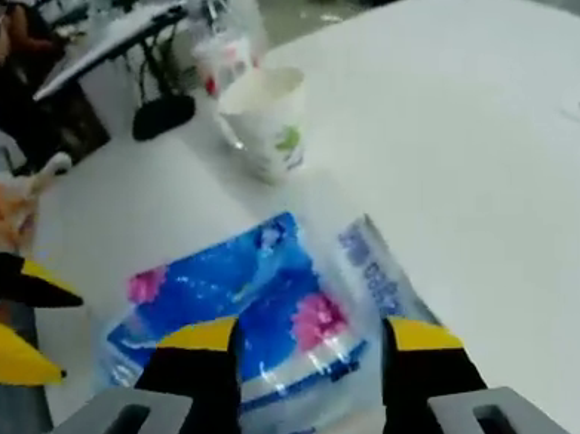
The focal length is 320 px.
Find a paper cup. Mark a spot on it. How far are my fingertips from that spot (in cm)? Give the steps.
Where the fingertips would meet: at (326, 309), depth: about 12.8 cm
Paper cup: at (278, 122), depth: about 22.2 cm
Ahead = object depth - fingertip depth = 22.2 - 12.8 = 9.4 cm
Right of the fingertips: about -2.7 cm
Down from the fingertips: about -9.8 cm
Distance = sqrt(ahead^2 + right^2 + down^2) = sqrt(9.4^2 + (-2.7)^2 + (-9.8)^2) = 13.8 cm
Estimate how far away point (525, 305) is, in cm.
14.3
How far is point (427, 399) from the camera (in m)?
0.048
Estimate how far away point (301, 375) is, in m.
0.141
